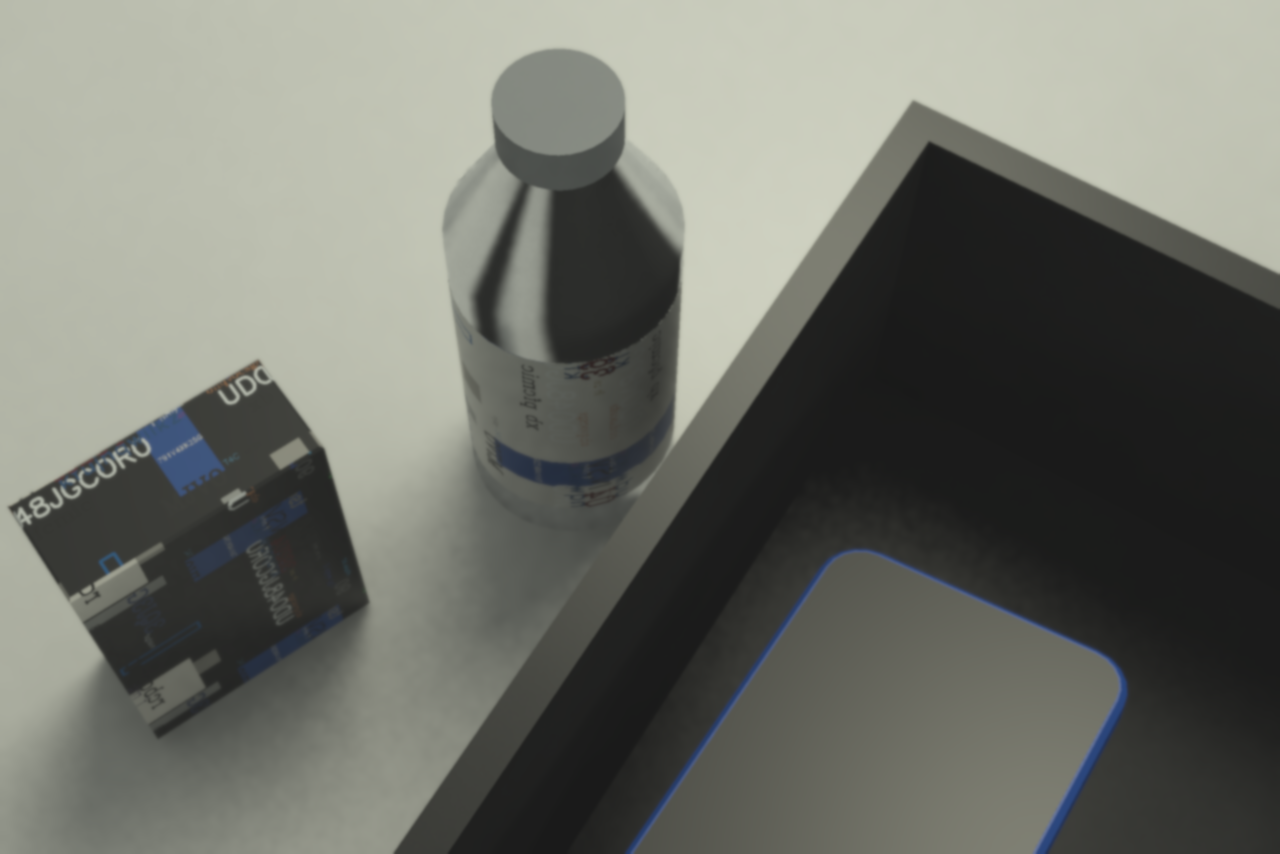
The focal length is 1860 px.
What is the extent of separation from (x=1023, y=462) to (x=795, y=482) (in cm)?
7.2

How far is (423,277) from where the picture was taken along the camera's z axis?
1.909 feet

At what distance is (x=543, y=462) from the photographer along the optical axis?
0.504m

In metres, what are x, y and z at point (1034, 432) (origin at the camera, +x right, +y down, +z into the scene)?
(0.113, 0.002, 0.536)

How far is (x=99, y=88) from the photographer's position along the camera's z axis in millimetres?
616

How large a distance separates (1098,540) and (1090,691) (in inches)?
4.88

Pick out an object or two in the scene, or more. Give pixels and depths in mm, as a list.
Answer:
- bottle (566, 296): 438 mm

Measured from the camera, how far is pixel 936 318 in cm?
51.8

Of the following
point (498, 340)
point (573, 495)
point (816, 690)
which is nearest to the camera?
point (816, 690)

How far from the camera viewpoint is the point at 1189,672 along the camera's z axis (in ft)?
1.700

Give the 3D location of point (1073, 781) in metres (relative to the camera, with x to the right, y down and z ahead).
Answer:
(0.094, 0.077, 0.406)

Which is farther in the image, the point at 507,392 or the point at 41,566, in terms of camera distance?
the point at 41,566

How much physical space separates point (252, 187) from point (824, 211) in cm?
18.3

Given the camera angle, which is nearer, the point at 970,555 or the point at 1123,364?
the point at 1123,364

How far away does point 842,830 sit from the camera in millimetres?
402

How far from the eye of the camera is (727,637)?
0.522 meters

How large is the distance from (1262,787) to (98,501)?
31.2cm

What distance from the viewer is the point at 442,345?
1.870 feet
